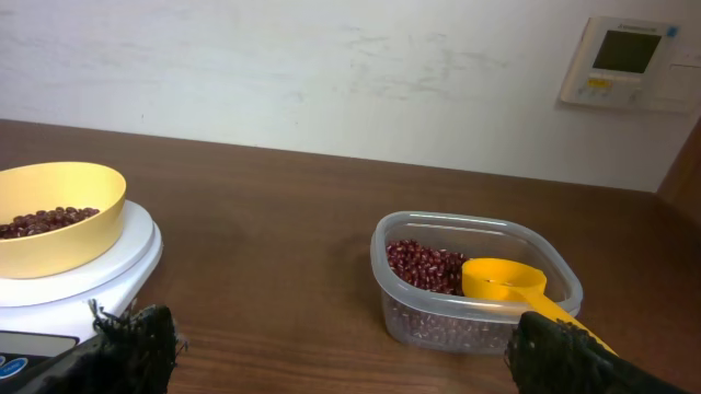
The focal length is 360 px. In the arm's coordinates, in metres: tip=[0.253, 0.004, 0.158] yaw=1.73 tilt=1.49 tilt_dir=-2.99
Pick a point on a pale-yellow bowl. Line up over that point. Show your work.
Pale-yellow bowl: at (45, 186)
Going straight down, the gripper lands: below the picture
Gap right in the picture ≈ -0.269 m
Gap up in the picture ≈ 0.215 m
Picture right, in the arm's axes = (cos(yaw), sin(yaw)) = (cos(1.73), sin(1.73)) = (-0.159, 0.987)
Picture up, in the arm's axes = (-sin(yaw), cos(yaw)) = (-0.987, -0.159)
Move = gap right × picture right + gap up × picture up = -0.269 × (-0.159, 0.987) + 0.215 × (-0.987, -0.159) = (-0.169, -0.300) m
Goal = tip + move = (0.253, 0.004) + (-0.169, -0.300) = (0.084, -0.296) m
Distance to move = √((-0.169)² + (-0.300)²) = 0.344 m
Lined up before moving (within 0.02 m)? 0.344 ≥ 0.02, so no
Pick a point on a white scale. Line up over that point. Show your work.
White scale: at (47, 317)
Going straight down, the gripper lands: below the picture
Gap right in the picture ≈ -0.207 m
Gap up in the picture ≈ 0.113 m
Picture right, in the arm's axes = (cos(yaw), sin(yaw)) = (cos(1.73), sin(1.73)) = (-0.159, 0.987)
Picture up, in the arm's axes = (-sin(yaw), cos(yaw)) = (-0.987, -0.159)
Move = gap right × picture right + gap up × picture up = -0.207 × (-0.159, 0.987) + 0.113 × (-0.987, -0.159) = (-0.079, -0.222) m
Goal = tip + move = (0.253, 0.004) + (-0.079, -0.222) = (0.174, -0.218) m
Distance to move = √((-0.079)² + (-0.222)²) = 0.236 m
Lined up before moving (within 0.02 m)? 0.236 ≥ 0.02, so no
